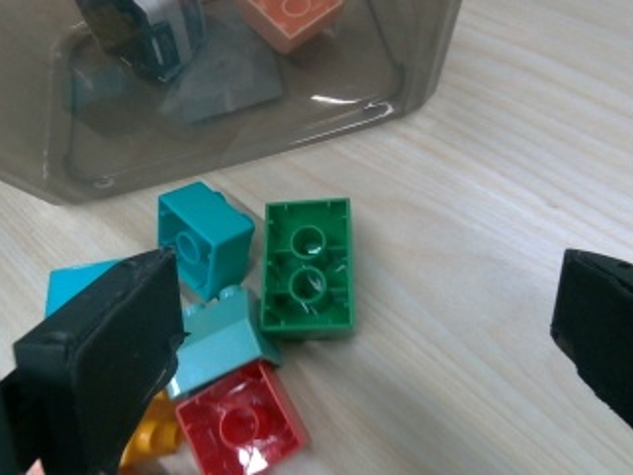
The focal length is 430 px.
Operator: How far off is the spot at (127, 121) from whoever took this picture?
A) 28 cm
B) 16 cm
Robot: B
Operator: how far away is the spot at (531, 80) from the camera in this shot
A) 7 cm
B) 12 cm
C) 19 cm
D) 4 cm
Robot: C
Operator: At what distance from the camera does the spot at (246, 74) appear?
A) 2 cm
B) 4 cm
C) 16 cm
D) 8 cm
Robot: C
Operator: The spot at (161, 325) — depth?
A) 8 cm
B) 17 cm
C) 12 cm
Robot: A
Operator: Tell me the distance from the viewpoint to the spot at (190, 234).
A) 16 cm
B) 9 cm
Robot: A
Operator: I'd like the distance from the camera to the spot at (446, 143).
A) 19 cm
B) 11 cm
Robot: A
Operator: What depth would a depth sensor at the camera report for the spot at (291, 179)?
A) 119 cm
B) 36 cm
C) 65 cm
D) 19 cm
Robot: D
